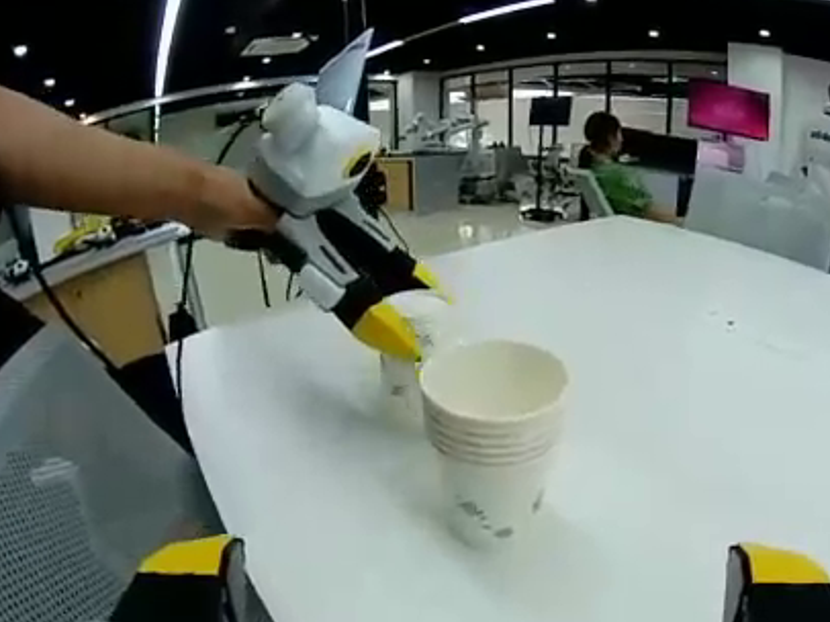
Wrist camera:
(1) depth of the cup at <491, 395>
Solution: Around 0.217 m.
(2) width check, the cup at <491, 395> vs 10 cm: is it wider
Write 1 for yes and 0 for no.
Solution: 0
